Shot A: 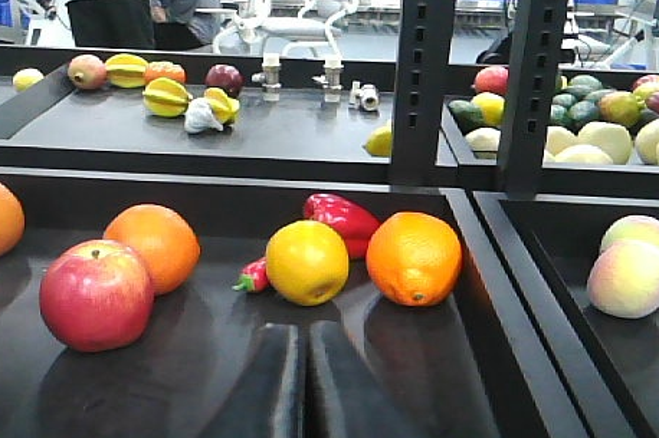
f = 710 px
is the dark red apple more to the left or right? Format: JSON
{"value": "left"}
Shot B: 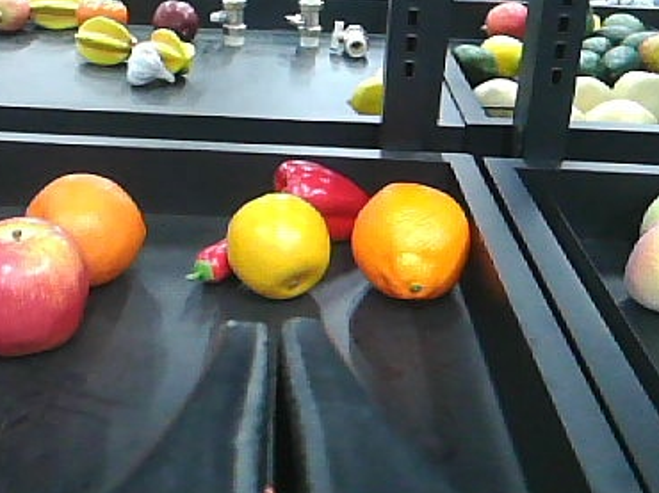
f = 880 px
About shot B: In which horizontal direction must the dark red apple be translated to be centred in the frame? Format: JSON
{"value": "right"}
